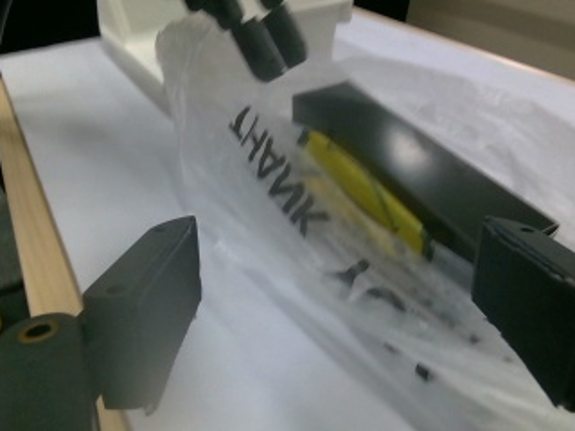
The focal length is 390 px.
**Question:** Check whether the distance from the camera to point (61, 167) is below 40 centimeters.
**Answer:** Yes

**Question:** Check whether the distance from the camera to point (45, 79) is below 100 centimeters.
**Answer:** Yes

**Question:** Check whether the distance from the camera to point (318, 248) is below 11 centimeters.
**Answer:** No

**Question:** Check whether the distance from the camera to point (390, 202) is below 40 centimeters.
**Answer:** Yes

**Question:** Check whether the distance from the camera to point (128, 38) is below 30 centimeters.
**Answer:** No

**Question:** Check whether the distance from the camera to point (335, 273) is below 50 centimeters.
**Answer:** Yes

